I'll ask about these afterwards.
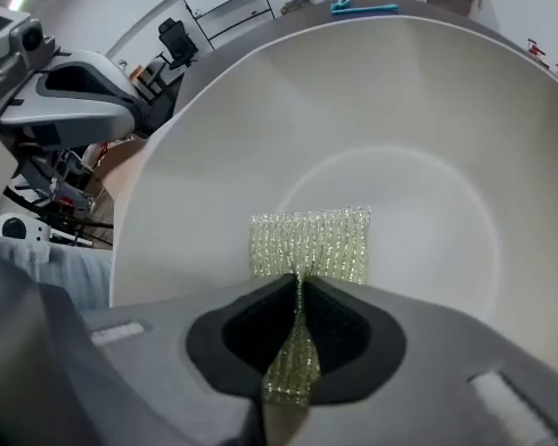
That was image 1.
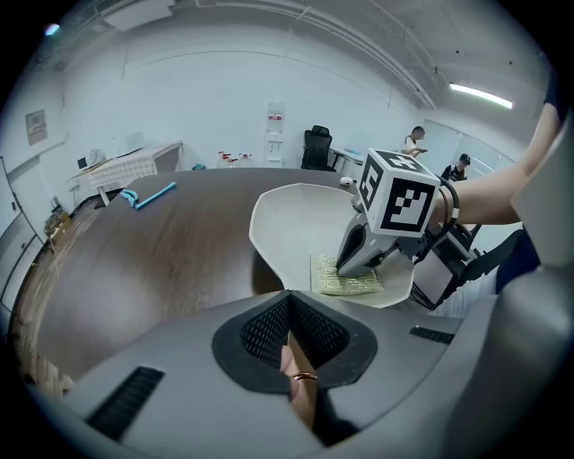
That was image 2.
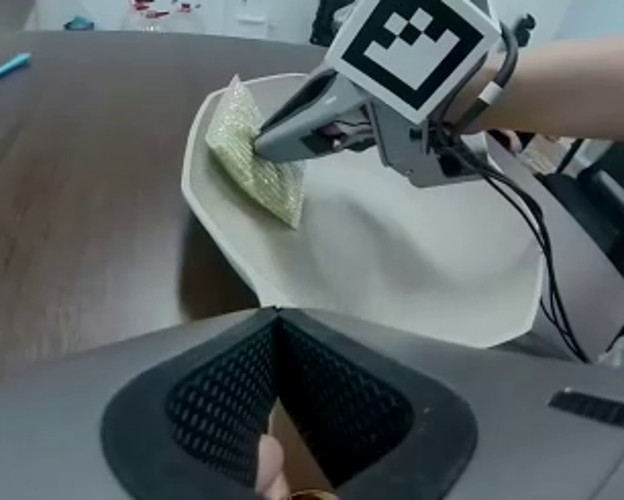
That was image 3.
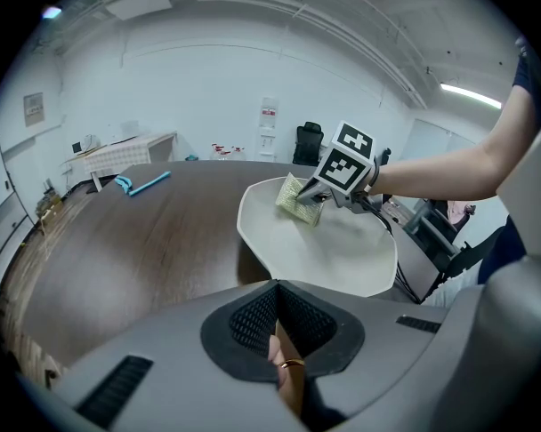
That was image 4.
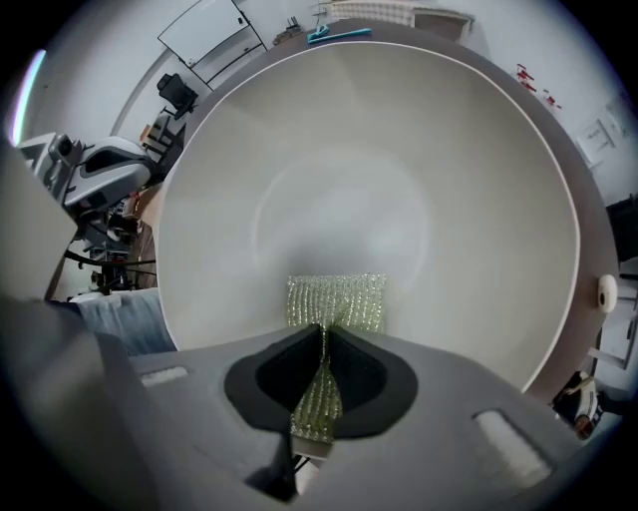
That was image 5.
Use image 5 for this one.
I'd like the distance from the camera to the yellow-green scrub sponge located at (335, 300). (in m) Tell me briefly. The yellow-green scrub sponge located at (335, 300) sits about 0.124 m away.
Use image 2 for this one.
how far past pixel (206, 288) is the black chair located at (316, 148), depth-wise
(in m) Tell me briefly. 2.178 m more distance.
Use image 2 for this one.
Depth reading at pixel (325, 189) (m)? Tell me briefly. I'd say 0.343 m.
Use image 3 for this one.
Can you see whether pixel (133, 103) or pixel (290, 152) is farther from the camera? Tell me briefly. The farther one is pixel (133, 103).
